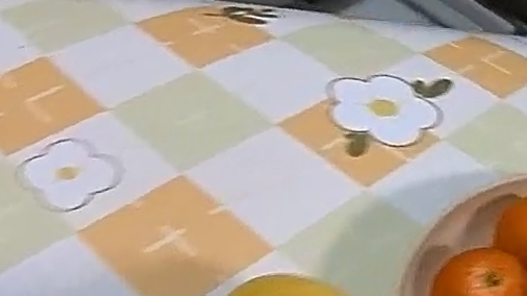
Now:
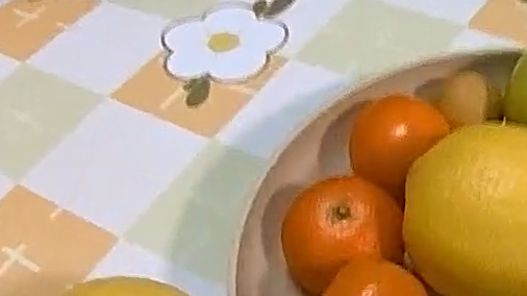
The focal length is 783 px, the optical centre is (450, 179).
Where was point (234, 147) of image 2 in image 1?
[387, 201]
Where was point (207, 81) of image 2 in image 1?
[367, 138]
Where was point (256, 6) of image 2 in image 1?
[415, 85]
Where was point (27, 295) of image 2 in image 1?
[181, 273]
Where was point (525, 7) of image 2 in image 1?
out of view
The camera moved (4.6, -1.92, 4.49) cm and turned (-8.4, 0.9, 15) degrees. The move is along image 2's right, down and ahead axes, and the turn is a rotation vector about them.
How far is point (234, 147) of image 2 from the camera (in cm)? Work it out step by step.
Match in image 1: (387, 201)
Lens distortion: too large to triangulate
Depth by eye ≈ 28.8 cm
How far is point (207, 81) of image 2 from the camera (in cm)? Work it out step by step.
Match in image 1: (367, 138)
Lens distortion: too large to triangulate
Depth by eye ≈ 31.2 cm
